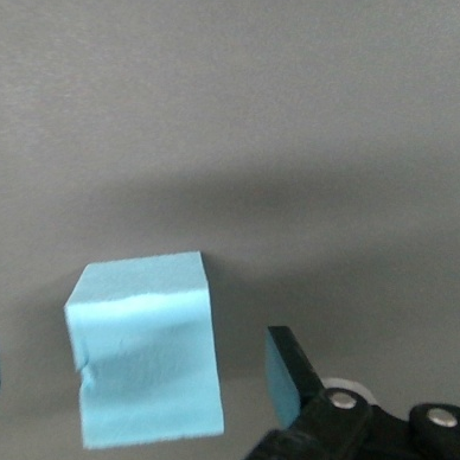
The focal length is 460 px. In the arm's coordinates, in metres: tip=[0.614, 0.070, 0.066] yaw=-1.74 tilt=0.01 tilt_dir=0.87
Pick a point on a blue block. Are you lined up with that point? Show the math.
Blue block: pixel (145, 363)
Spot straight below the gripper: (135, 347)
Offset right in the image: about 0.003 m
Offset up in the image: about -0.007 m
Image right, in the arm's axes = (cos(yaw), sin(yaw)) = (cos(-1.74), sin(-1.74)) = (-0.168, -0.986)
Image up, in the arm's axes = (-sin(yaw), cos(yaw)) = (0.986, -0.168)
Move = offset right * image right + offset up * image up = 0.003 * (-0.168, -0.986) + (-0.007) * (0.986, -0.168) = (-0.007, -0.002) m
Goal = tip + move = (0.614, 0.070) + (-0.007, -0.002) = (0.607, 0.068) m
Distance to move = sqrt((-0.007)^2 + (-0.002)^2) = 0.007 m
Lined up (within 0.02 m)? 0.007 < 0.02, so yes
